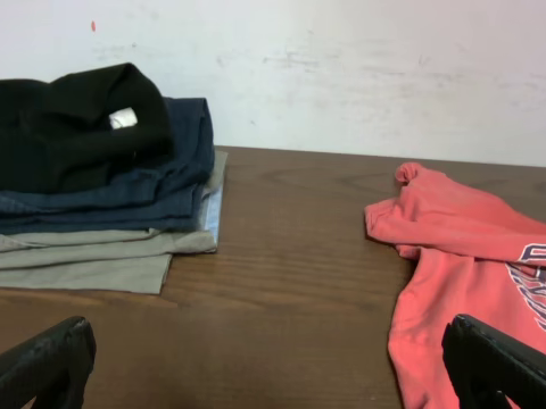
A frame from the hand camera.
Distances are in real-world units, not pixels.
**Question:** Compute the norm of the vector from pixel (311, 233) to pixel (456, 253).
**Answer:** About 16.0cm.

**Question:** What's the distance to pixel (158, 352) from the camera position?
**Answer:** About 27.2cm.

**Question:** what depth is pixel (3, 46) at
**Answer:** About 51.1cm.

